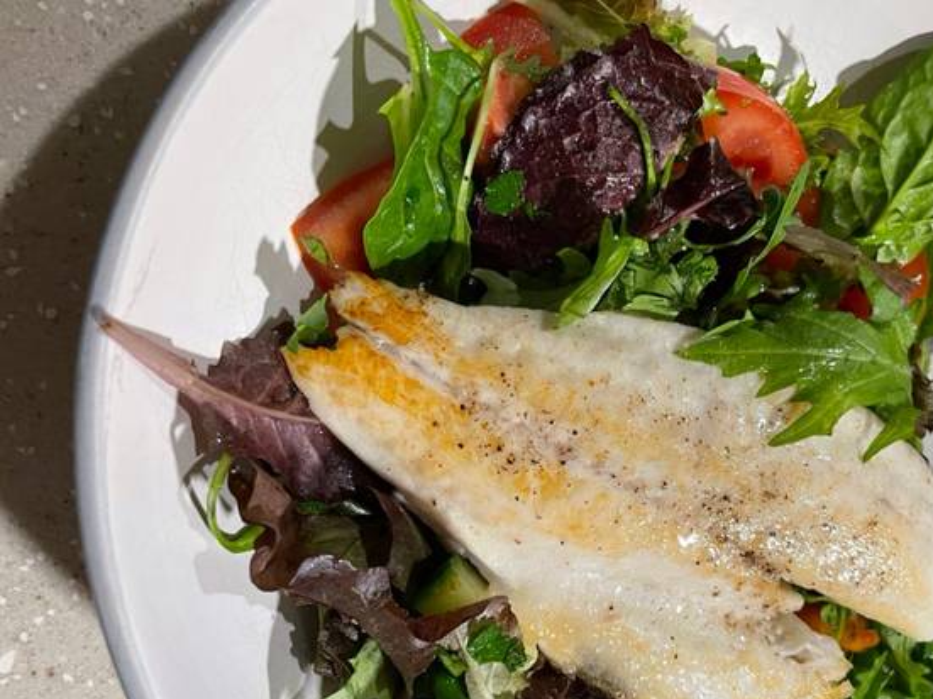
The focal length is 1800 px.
Between the red lettuce leaf near (x=253, y=412) and the pan fried sea bass fillet near (x=647, y=505), the distance is 4 inches.
Going straight from the cucumber slice near (x=451, y=588) to the tomato slice near (x=341, y=225) covers 3 inches.
